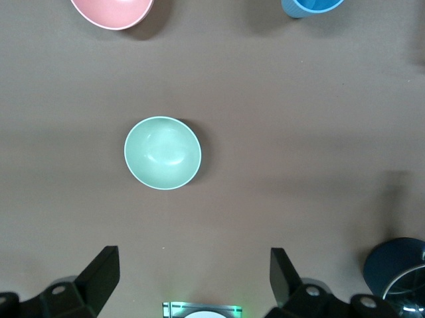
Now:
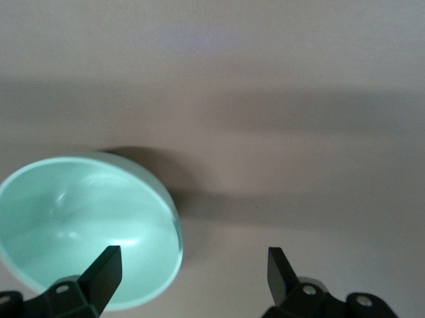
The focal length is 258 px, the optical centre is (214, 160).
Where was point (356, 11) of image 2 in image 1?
[267, 60]
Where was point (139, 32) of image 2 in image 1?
[183, 69]
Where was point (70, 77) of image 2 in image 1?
[153, 87]
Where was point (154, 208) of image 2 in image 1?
[186, 147]
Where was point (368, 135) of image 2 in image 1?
[280, 110]
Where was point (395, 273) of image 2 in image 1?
[306, 183]
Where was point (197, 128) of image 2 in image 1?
[206, 109]
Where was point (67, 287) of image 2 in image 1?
on the gripper
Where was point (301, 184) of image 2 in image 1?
[253, 134]
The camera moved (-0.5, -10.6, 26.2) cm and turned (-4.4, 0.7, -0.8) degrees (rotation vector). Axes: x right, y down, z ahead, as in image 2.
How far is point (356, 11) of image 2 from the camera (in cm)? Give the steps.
In image 1: (267, 60)
Lens distortion: small
Without the rotation = (267, 60) rotated by (4.4, -0.7, 0.8) degrees = (267, 38)
Disparity in x = 267 - 356 = -89 px
Pixels from centre = 267 - 214 = 53 px
Depth = (focal length · move right - pixels from centre · move ahead) / disparity = (258 · (-0.5) - 53 · 26.2) / (-89) = (-129 - 1388.6) / (-89) = -1517.6 / (-89) = 17.1 cm
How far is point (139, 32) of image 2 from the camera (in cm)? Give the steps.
In image 1: (183, 69)
Lens distortion: small
Without the rotation = (183, 69) rotated by (4.4, -0.7, 0.8) degrees = (180, 45)
Disparity in x = 180 - 139 = 41 px
Pixels from centre = 180 - 214 = -34 px
Depth = (focal length · move right - pixels from centre · move ahead) / disparity = (258 · (-0.5) - (-34) · 26.2) / 41 = (-129 - (-890.8)) / 41 = 761.8 / 41 = 18.6 cm
